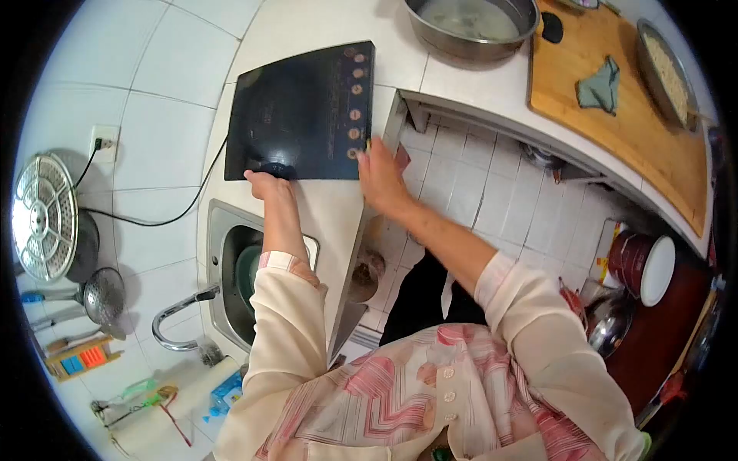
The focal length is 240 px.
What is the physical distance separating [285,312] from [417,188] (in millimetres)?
1034

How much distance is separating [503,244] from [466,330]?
40.11 inches

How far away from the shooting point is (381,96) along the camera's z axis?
434 millimetres

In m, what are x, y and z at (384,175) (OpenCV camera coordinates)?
(0.017, -0.063, 0.332)

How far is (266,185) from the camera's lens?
0.398m

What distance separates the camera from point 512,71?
1.141ft

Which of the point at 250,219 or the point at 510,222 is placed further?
the point at 510,222

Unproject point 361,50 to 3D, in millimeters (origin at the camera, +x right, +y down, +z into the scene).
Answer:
(-21, -321, 361)

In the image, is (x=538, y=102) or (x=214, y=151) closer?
(x=538, y=102)

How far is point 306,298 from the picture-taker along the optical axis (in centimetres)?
29.4

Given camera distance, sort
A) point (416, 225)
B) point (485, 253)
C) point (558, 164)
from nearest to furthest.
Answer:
1. point (485, 253)
2. point (416, 225)
3. point (558, 164)

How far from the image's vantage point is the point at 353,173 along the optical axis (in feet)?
1.312

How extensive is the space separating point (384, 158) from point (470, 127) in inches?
37.20

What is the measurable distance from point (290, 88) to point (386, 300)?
3.971 ft

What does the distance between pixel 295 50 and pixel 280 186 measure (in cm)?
39.5

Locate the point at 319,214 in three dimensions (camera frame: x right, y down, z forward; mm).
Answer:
(-112, -12, 492)

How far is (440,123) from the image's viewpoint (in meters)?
1.111

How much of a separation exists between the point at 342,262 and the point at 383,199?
0.216 meters

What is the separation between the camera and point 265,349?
0.208m

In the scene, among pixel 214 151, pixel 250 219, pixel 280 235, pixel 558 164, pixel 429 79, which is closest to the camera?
pixel 280 235

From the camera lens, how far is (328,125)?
0.394 metres

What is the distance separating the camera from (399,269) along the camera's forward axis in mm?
1302

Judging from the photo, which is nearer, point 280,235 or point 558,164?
point 280,235
